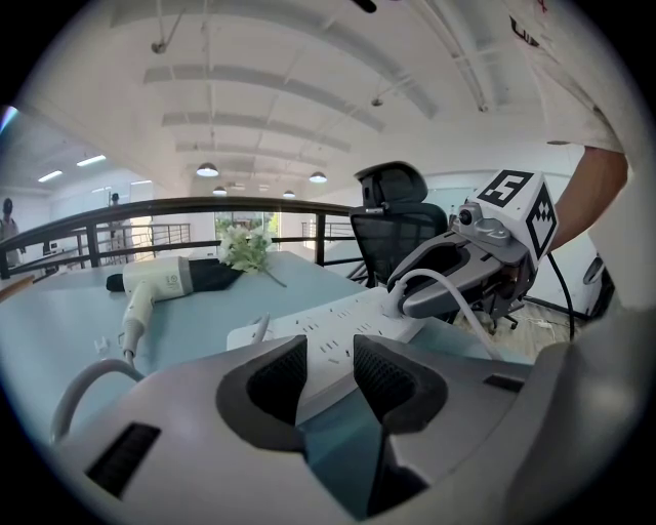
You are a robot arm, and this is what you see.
Next: the power strip at [337, 326] or pixel [206, 183], which is closer to the camera? The power strip at [337, 326], by the look of it.
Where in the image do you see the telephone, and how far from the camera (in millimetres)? I can't find the telephone in this picture.
